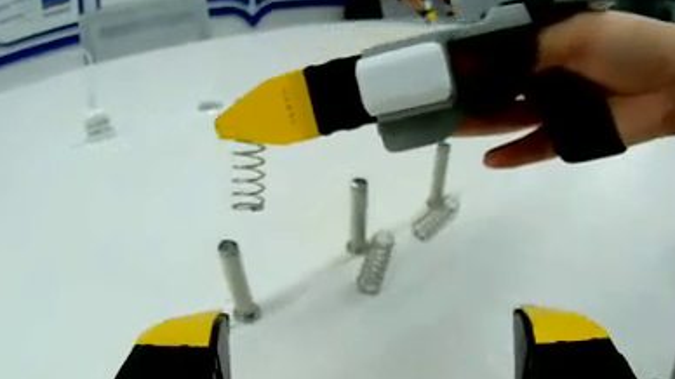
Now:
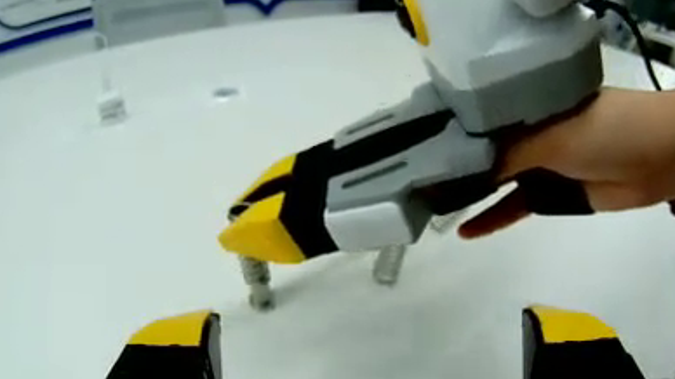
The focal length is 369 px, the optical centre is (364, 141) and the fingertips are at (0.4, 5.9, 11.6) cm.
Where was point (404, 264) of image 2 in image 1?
[389, 272]
